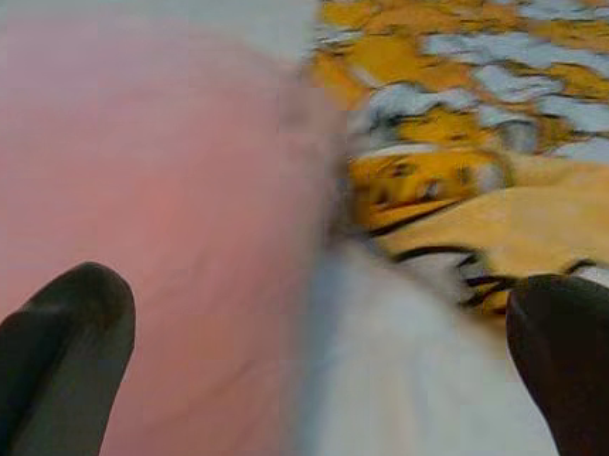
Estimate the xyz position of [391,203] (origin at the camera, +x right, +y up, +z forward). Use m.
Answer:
(0.057, 0.016, 0.386)

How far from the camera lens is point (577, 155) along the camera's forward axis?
51.2 centimetres

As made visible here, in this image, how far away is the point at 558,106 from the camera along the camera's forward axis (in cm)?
60.7

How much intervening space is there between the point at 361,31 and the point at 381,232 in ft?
1.621

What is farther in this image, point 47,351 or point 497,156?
point 497,156

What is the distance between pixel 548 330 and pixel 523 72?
0.675 metres

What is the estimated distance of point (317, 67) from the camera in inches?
25.60

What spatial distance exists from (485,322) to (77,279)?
283 millimetres

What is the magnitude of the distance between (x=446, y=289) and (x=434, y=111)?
10.32 inches

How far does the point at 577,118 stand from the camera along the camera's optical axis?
0.585 m

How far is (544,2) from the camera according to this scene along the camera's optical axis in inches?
39.32

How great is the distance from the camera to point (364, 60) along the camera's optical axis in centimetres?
67.1

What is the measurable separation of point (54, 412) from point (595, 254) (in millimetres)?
329

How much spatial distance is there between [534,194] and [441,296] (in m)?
0.098

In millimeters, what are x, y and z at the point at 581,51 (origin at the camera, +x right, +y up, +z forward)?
(372, 237, 795)

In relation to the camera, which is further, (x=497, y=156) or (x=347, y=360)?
(x=497, y=156)

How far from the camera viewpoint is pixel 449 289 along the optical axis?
0.348 meters

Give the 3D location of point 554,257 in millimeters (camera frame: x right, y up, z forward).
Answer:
(140, -17, 329)

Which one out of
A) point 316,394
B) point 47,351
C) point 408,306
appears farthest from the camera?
point 408,306

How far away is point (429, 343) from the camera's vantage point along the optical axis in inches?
12.57

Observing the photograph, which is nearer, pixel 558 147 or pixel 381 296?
pixel 381 296

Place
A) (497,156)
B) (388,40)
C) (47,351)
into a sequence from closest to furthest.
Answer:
(47,351), (497,156), (388,40)

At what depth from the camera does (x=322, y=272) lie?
0.363 meters
